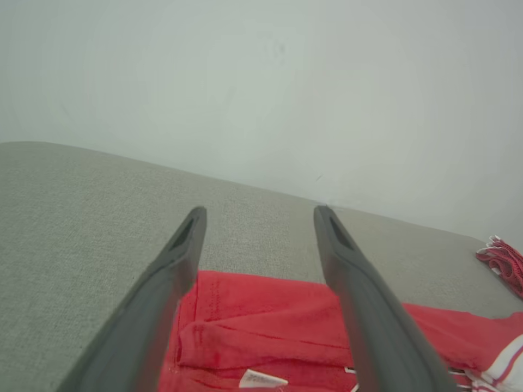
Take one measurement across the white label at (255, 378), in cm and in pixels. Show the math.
Real span ~ 2.8 cm
Endpoints: (241, 378), (281, 378)
Apparent span = 281 - 241 = 40 px
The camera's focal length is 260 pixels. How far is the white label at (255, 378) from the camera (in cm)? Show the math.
Distance = focal length * real span / apparent span = 260 * 2.8 / 40 = 18.2 cm
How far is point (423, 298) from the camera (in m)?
0.323
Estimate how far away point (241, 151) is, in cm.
60.8
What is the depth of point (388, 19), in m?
0.508
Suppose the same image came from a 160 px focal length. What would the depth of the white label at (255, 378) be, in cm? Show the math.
Distance = focal length * real span / apparent span = 160 * 2.8 / 40 = 11.2 cm
